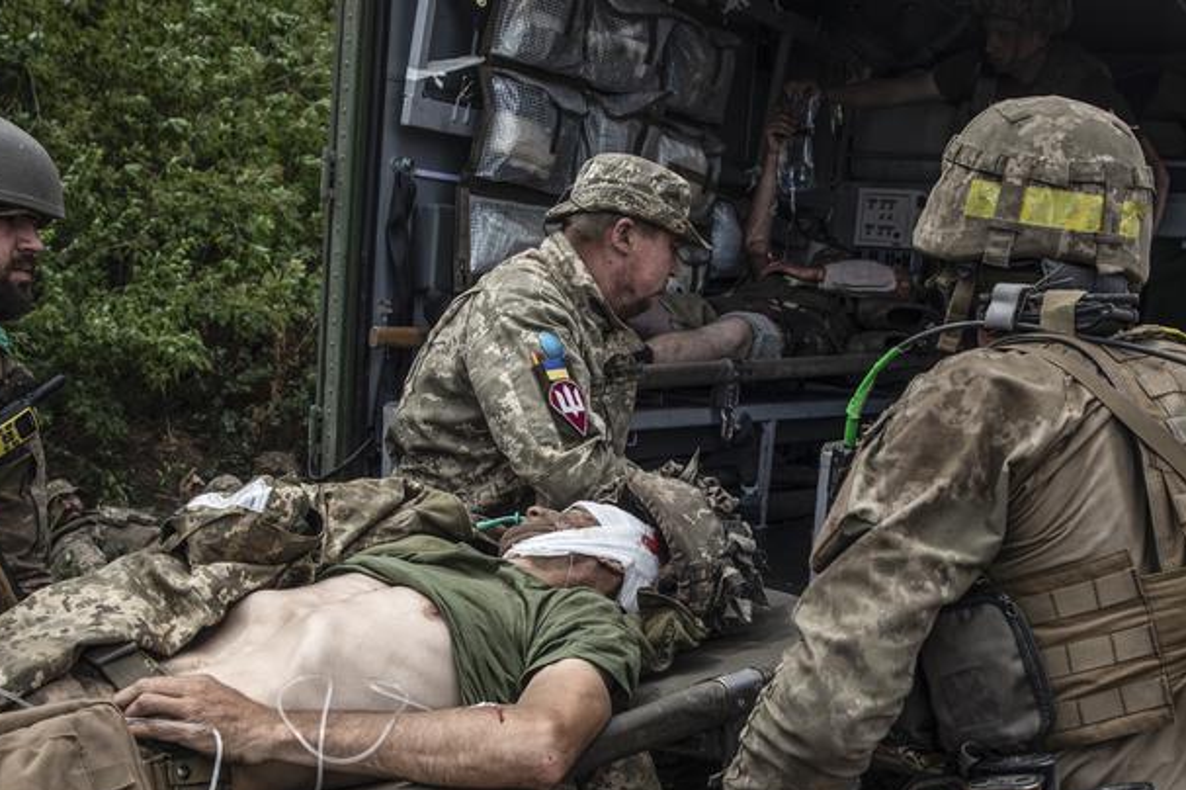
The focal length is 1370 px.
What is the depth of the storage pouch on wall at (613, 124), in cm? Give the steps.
Edges: (581, 128), (647, 128)
Actual span ≈ 24.4 cm
Span in the image = 647 - 581 = 66 px
Depth = focal length · actual span / span in the image = 1370 · 24.4 / 66 = 506.5 cm
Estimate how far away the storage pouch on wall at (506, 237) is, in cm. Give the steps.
Edges: (470, 191), (470, 279)
Actual span ≈ 28.1 cm
Span in the image = 279 - 191 = 88 px
Depth = focal length · actual span / span in the image = 1370 · 28.1 / 88 = 437.5 cm
